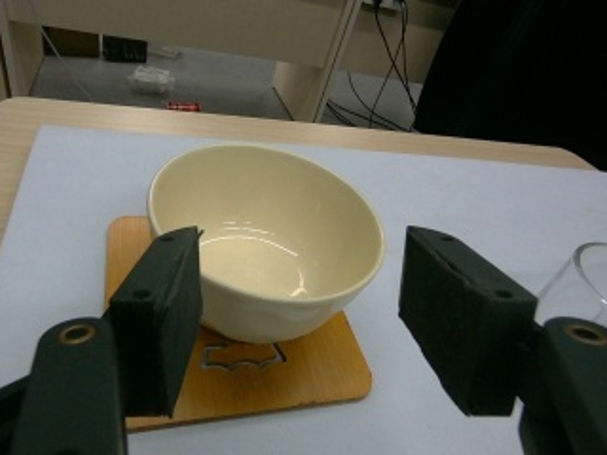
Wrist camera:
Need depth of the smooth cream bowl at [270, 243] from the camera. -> 0.270 m
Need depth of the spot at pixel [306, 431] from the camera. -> 0.199 m
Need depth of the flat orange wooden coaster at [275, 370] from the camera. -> 0.214 m
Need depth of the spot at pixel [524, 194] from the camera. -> 0.472 m
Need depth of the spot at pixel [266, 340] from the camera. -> 0.195 m
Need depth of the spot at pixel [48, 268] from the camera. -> 0.223 m
